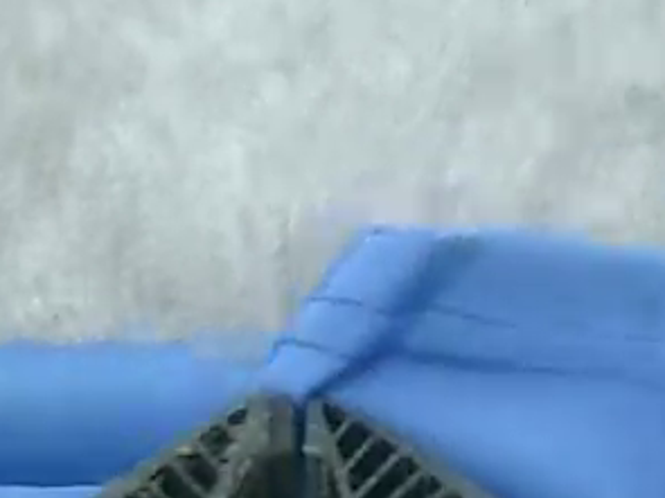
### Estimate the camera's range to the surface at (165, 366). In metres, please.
Close to 0.146 m.

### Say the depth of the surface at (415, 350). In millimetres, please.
That's 149 mm.

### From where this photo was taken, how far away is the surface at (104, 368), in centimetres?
Roughly 14.5 cm.

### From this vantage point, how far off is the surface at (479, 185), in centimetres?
Close to 17.0 cm.

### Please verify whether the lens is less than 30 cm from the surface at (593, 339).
Yes.

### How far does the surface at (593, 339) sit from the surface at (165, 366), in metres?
approx 0.063 m

